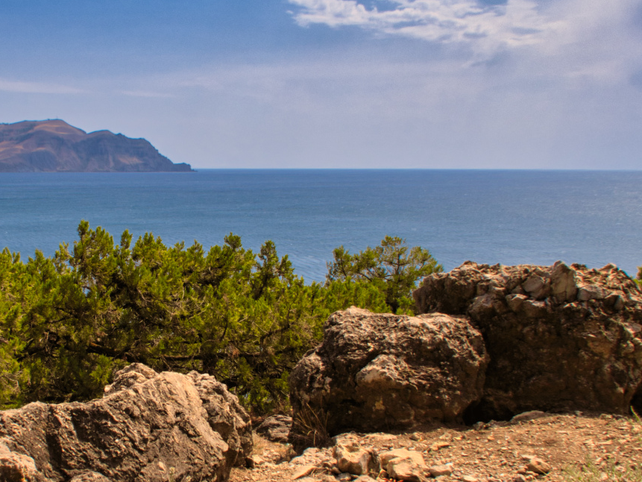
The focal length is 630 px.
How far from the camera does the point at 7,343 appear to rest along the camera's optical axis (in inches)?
280

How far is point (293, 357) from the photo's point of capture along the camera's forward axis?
9742 millimetres

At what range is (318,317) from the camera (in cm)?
987

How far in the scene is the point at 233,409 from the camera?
5.92 m

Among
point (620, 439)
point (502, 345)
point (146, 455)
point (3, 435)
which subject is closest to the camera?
point (3, 435)

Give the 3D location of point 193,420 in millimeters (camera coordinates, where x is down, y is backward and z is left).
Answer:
(1476, -4963, 1046)

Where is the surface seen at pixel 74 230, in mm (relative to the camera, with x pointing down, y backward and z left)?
(-1124, -60982, 25127)

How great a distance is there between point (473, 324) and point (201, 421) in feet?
12.5

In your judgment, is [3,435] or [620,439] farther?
[620,439]

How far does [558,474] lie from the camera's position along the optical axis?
5.59 metres

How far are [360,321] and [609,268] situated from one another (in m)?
3.02

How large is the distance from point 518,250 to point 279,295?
4728 cm

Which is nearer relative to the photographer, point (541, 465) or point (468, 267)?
point (541, 465)

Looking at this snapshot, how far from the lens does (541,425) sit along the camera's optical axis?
22.2ft

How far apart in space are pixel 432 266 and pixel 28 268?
330 inches

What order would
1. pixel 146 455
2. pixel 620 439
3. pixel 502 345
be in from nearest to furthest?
1. pixel 146 455
2. pixel 620 439
3. pixel 502 345

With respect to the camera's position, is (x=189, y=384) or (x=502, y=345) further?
(x=502, y=345)

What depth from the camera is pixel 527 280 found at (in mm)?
7729

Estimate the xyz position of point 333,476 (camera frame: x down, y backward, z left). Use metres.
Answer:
(2.13, -5.61, -0.10)

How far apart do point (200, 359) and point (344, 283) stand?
3077 millimetres

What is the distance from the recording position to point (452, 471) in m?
5.69

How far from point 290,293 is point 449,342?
3659 mm

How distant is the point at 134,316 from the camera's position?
916 centimetres
